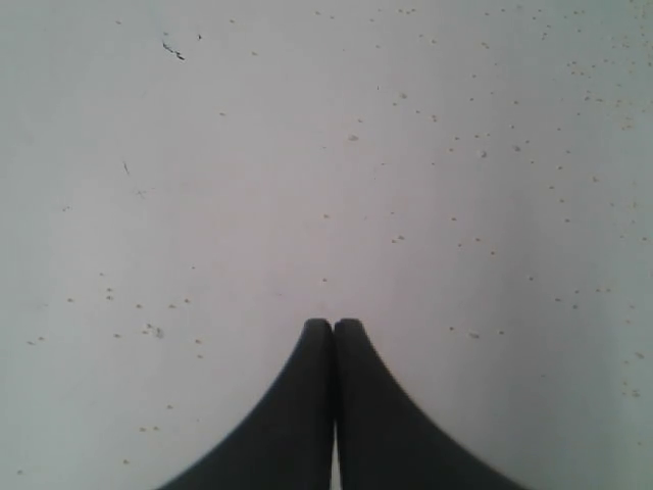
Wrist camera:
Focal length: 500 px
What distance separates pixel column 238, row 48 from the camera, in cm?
about 28.0 cm
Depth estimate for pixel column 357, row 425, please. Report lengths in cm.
about 7.4 cm
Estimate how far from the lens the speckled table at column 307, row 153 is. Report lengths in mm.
about 273 mm
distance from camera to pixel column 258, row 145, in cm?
about 27.0 cm
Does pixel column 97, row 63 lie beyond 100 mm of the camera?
yes
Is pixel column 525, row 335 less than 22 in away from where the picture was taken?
yes
